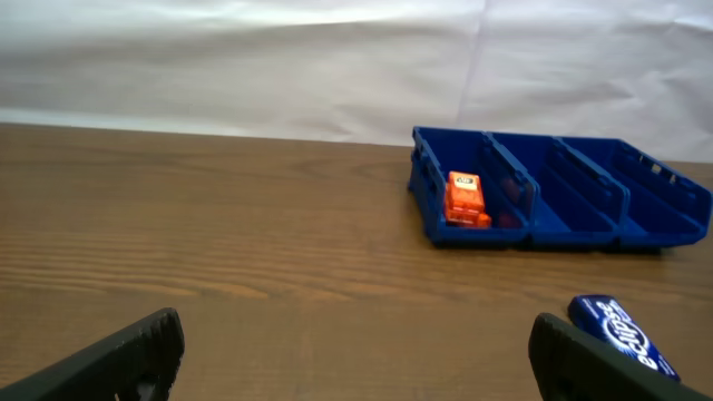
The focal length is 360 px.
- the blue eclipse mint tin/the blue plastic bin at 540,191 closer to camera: the blue eclipse mint tin
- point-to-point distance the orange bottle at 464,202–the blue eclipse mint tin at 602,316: 16.4 centimeters
